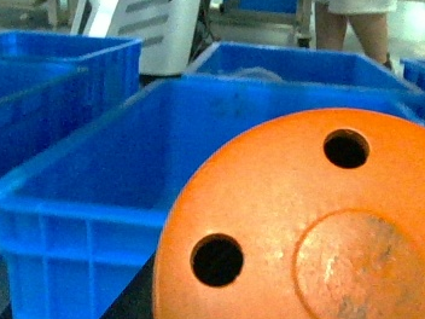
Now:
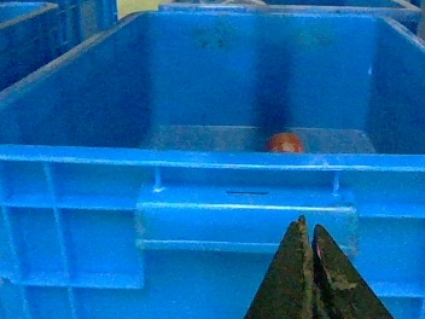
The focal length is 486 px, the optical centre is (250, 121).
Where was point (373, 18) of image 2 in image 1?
[381, 100]
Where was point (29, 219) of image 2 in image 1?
[65, 270]
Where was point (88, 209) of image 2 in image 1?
[119, 265]
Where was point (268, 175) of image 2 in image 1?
hidden
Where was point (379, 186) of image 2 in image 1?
hidden
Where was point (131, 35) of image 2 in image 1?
[155, 102]
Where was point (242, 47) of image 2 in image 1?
[257, 118]
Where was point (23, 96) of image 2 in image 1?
[63, 156]
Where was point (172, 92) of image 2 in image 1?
[187, 156]
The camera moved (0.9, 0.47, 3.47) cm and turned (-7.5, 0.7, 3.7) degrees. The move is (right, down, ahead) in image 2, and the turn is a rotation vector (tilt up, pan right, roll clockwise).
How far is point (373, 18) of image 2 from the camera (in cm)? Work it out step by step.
Same point in image 1: (381, 100)
Lens distortion: small
Corrected for the turn = (381, 100) rotated by (7.5, -0.7, -3.7) degrees = (373, 27)
Shift in y = 27 - 18 = 9 px, too small to triangulate
Estimated depth ≈ 60.4 cm
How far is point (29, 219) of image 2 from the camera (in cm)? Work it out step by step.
Same point in image 1: (65, 270)
Lens distortion: small
Corrected for the turn = (65, 270) rotated by (7.5, -0.7, -3.7) degrees = (72, 215)
Shift in x = 72 - 29 = 43 px
Pixels from centre = 72 - 250 = -178 px
Depth = (focal length · move right - pixels from centre · move ahead) / shift = (486 · 0.9 - (-178) · 3.47) / 43 = (437.4 - (-617.66)) / 43 = 1055.06 / 43 = 24.5 cm
